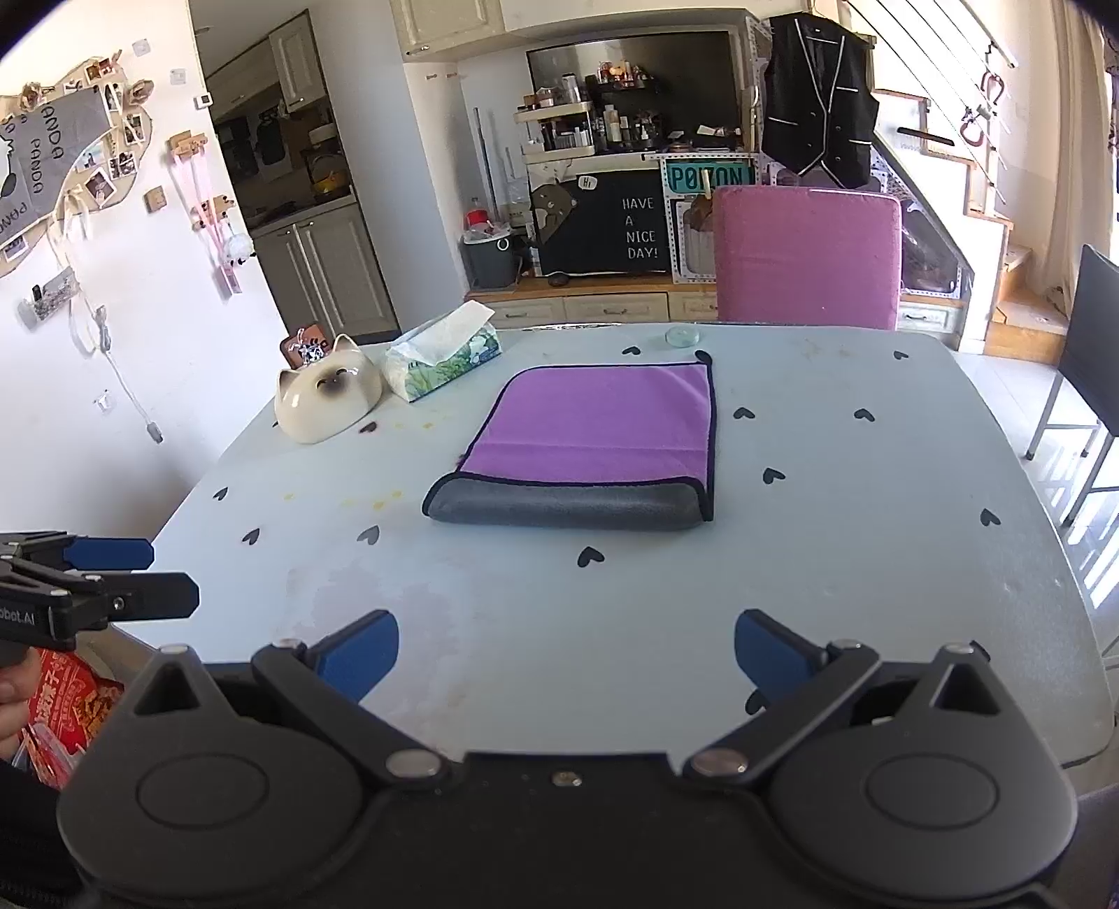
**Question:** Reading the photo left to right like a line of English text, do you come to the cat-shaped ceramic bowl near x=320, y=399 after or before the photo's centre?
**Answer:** before

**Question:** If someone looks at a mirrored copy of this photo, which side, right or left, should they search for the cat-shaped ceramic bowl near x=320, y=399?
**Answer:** right

